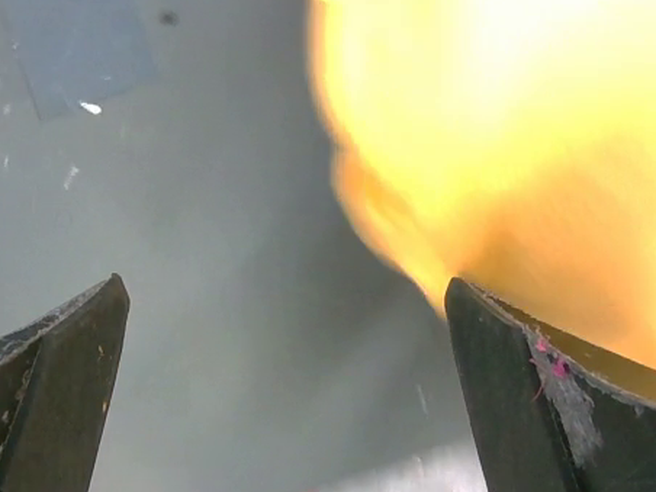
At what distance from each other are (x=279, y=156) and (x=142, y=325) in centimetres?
8.6

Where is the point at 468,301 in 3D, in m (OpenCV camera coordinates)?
(0.033, 0.013, 0.136)

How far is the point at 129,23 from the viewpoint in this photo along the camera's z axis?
206 mm

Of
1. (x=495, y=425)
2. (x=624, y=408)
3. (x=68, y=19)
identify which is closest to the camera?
(x=624, y=408)

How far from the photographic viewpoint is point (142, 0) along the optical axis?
0.20 meters

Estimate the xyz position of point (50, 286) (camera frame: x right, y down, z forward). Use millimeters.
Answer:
(-110, 16, 219)

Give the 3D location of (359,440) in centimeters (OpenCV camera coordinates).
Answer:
(1.2, 7.7, 22.9)

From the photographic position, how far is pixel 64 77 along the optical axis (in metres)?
0.21

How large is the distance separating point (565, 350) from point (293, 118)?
14.1 cm

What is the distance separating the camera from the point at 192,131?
0.21 metres

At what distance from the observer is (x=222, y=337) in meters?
0.22

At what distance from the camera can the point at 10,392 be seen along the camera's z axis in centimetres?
8.7

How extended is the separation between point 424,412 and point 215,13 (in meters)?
0.17

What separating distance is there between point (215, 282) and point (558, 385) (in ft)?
0.50

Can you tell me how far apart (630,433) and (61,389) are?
0.09 m

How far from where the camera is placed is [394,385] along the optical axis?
0.23m

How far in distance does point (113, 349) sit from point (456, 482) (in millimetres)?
201

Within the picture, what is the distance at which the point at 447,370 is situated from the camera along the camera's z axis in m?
0.23

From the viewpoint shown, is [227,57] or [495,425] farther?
[227,57]

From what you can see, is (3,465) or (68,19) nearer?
(3,465)

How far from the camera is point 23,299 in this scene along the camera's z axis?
0.22 metres

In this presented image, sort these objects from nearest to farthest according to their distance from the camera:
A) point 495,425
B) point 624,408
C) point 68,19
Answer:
1. point 624,408
2. point 495,425
3. point 68,19
